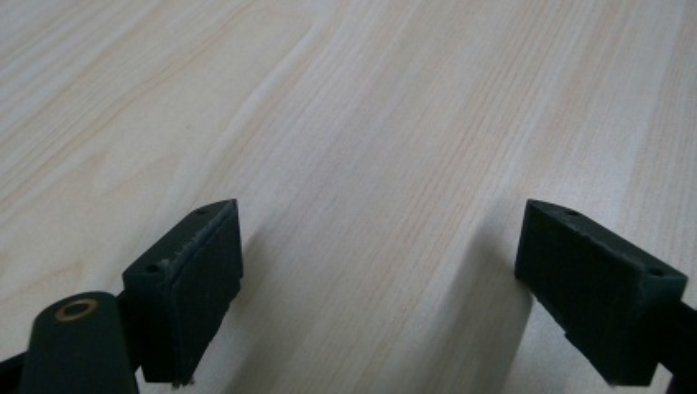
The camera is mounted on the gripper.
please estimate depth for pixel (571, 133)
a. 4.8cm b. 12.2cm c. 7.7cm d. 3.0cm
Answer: b
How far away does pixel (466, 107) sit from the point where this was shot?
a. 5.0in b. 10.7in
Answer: a
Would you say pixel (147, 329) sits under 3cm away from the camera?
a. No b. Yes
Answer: a
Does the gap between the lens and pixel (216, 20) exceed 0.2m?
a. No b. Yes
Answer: a
